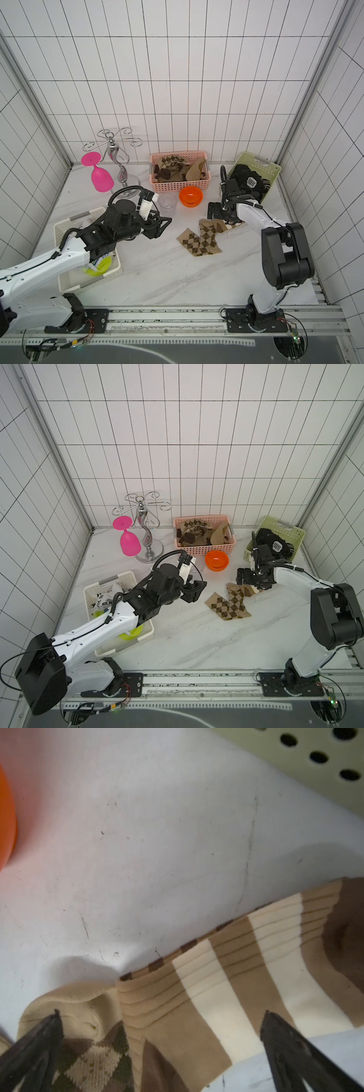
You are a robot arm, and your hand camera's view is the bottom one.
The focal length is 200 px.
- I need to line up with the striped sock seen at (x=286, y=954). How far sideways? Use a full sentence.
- The arm's lateral step to align the jaws with the striped sock seen at (x=286, y=954) is 68 millimeters to the right.
